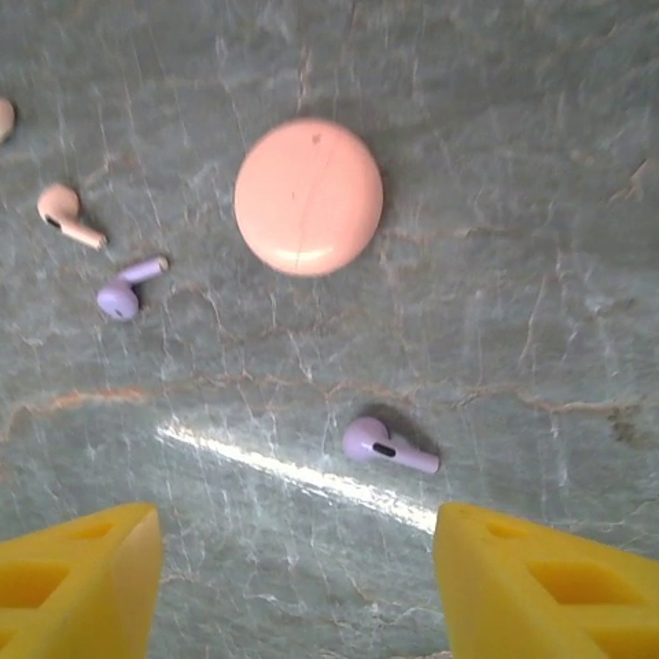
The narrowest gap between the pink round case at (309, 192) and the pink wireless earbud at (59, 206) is 6.8 cm.
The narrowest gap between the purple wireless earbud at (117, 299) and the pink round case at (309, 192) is 4.4 cm.
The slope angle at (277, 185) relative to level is 6 deg.
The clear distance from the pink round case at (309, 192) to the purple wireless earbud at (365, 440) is 5.0 cm.
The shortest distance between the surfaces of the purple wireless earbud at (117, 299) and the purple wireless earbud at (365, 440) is 9.2 cm.
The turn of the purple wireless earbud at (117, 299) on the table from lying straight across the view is 50 deg.
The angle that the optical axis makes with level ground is 71 deg.
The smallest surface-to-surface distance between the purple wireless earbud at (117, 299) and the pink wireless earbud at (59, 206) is 1.4 cm.
